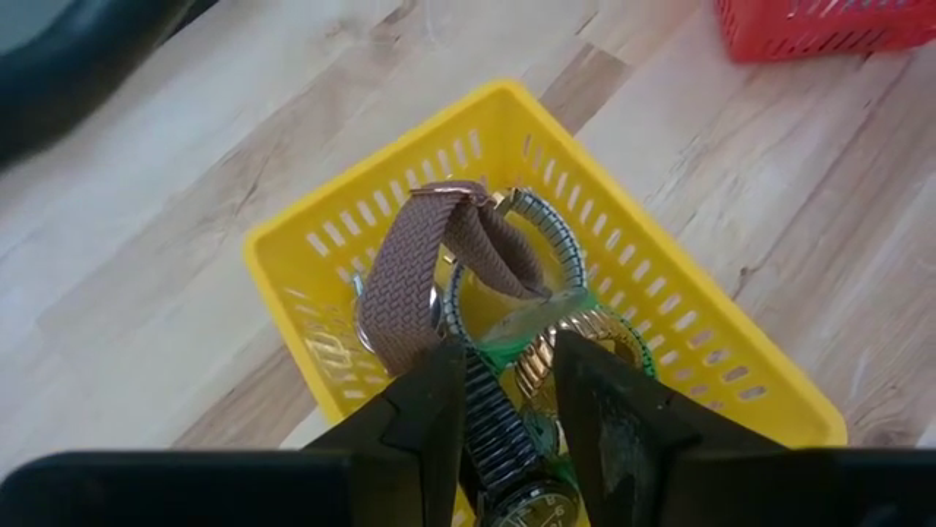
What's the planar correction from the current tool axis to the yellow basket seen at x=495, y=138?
1 mm to the left, then 40 mm up.
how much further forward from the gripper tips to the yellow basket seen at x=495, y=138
93 mm.
